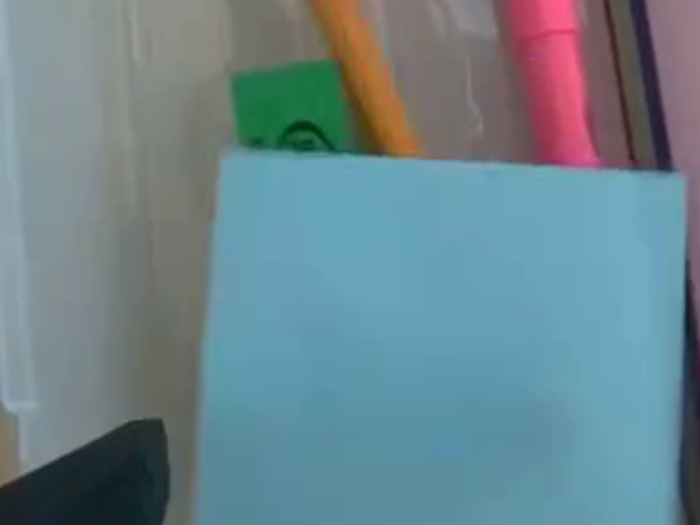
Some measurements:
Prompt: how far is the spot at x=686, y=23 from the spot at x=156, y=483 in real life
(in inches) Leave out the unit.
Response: 4.8

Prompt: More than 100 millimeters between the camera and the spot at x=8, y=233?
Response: Yes.

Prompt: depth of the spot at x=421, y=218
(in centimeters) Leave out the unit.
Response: 11.7

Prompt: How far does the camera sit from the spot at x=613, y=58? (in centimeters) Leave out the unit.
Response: 15.0

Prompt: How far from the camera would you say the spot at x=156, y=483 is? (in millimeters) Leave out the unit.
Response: 102

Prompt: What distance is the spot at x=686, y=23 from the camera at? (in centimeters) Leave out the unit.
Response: 15.0

